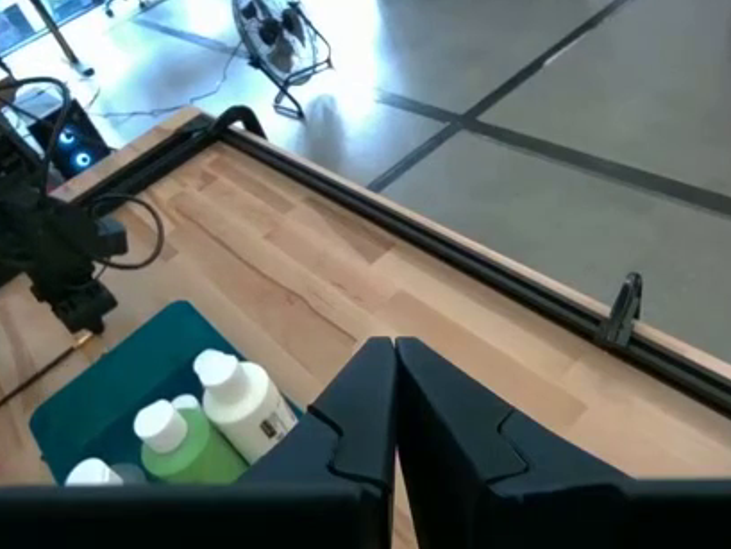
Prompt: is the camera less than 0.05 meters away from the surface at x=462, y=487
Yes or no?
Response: No

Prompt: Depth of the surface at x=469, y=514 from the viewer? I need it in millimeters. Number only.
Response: 67

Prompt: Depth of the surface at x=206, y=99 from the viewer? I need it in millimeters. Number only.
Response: 3123

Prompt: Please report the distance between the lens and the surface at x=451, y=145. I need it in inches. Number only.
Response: 87.9

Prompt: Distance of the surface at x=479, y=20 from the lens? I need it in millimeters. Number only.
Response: 2903

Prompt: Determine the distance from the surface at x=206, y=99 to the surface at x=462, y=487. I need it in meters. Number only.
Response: 3.324

